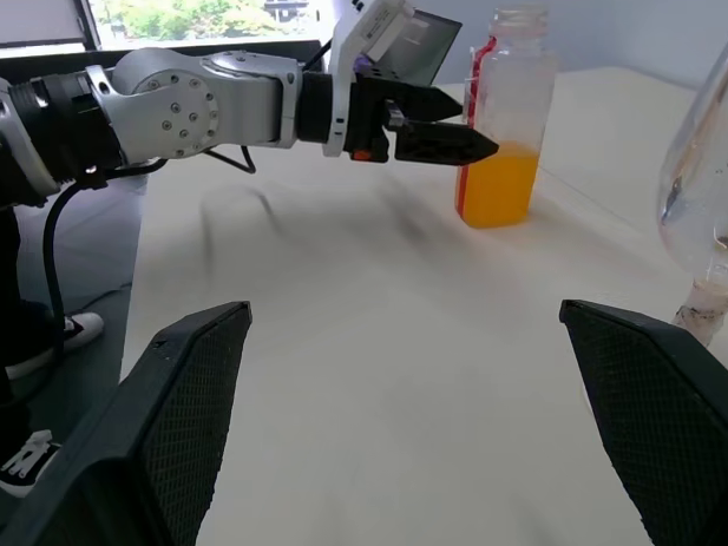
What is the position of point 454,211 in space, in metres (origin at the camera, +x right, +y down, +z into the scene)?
(0.078, -0.052, 0.397)

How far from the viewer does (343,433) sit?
0.23 m

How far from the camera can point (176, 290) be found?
1.029 feet

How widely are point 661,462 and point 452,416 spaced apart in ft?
0.55

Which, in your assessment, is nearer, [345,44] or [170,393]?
[170,393]

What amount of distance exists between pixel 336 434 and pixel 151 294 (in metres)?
0.17

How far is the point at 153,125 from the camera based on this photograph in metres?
0.28

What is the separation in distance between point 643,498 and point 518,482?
14.2cm

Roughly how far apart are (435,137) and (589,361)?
243 millimetres

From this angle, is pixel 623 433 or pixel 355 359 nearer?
pixel 623 433

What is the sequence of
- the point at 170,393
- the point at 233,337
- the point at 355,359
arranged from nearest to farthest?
the point at 170,393 < the point at 233,337 < the point at 355,359

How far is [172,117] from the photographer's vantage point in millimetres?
281

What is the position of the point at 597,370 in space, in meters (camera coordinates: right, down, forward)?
(0.046, 0.019, 0.090)

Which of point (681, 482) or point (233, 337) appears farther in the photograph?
point (233, 337)

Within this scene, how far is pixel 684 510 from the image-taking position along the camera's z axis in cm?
6.5

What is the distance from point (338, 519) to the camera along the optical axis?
0.19m

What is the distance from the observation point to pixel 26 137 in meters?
0.26

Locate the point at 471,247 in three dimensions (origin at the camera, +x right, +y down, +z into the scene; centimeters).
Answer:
(8.2, -2.0, 35.5)

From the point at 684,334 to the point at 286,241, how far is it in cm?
30.8

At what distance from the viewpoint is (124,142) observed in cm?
27.7

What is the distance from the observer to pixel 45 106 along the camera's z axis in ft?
0.85

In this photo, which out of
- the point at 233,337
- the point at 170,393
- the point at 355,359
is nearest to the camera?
the point at 170,393

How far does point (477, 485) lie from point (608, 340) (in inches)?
5.62
